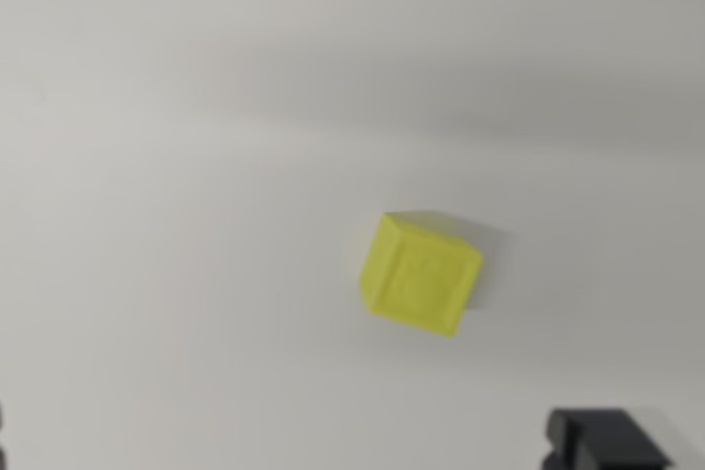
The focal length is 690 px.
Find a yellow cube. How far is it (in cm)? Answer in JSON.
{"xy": [419, 277], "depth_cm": 41.4}
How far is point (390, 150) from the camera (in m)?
0.45
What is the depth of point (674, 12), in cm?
43.0
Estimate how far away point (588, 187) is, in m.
0.46
